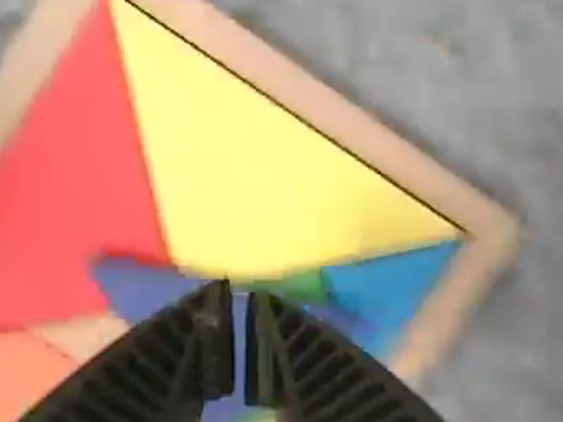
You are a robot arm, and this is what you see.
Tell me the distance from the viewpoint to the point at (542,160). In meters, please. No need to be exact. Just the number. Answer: 0.19
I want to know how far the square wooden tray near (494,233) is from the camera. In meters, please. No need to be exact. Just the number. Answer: 0.19
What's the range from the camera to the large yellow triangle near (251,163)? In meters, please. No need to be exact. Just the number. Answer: 0.18
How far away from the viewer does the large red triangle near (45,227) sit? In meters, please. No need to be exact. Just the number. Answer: 0.18
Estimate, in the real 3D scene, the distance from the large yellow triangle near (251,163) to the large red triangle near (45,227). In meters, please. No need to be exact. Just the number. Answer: 0.05
